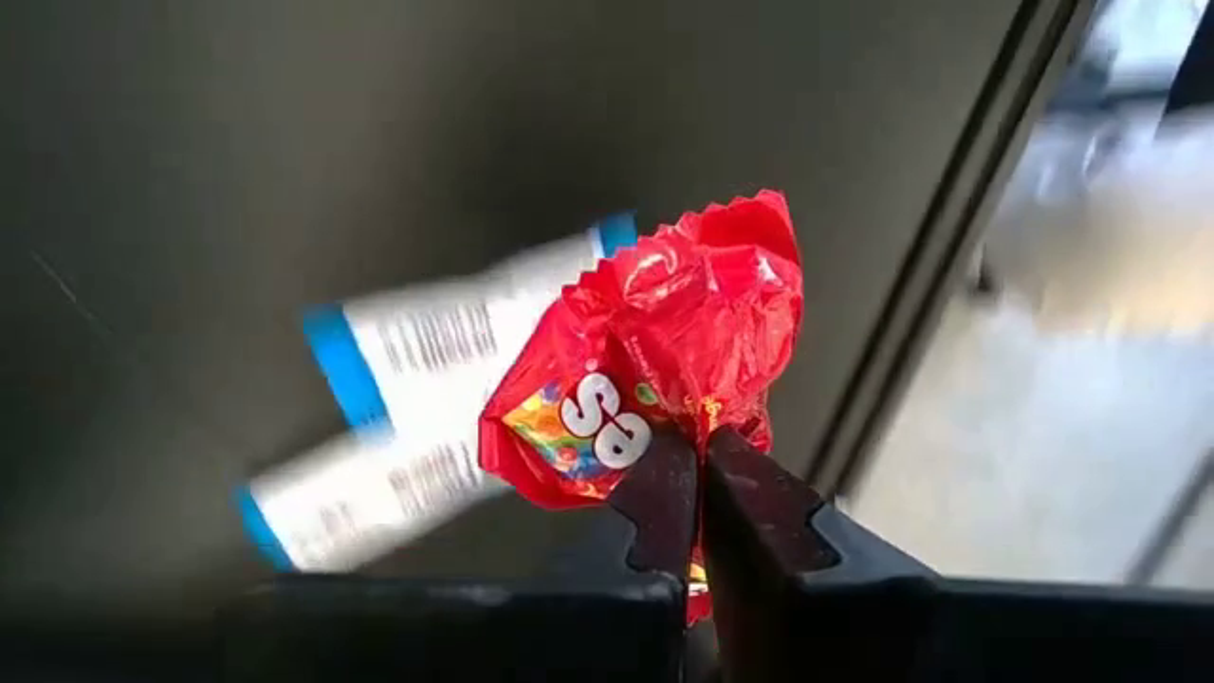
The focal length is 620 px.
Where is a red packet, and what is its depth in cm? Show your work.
Location: (664, 338)
Opposite edges: (486, 406), (801, 308)
Apparent size = sqrt((801 - 486)^2 + (406 - 308)^2) = 330 px
Actual size: about 5.7 cm
Distance = focal length * actual size / apparent size = 620 * 5.7 / 330 = 10.7 cm
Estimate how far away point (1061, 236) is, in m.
0.224
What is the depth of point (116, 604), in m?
0.192
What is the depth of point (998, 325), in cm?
22.9
